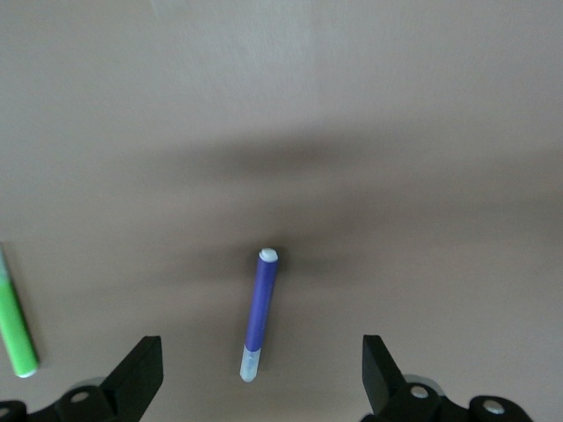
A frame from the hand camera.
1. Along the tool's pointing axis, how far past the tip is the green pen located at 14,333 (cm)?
About 12.0 cm.
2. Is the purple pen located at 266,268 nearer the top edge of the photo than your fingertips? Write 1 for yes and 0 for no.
1.
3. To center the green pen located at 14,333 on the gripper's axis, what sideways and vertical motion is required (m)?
Aligning the claw with the green pen located at 14,333 in the gripper's frame takes 0.220 m to the left and 0.050 m down.
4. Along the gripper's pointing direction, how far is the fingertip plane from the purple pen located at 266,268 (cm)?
10.7 cm forward.
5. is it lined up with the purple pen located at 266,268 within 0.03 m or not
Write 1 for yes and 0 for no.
1
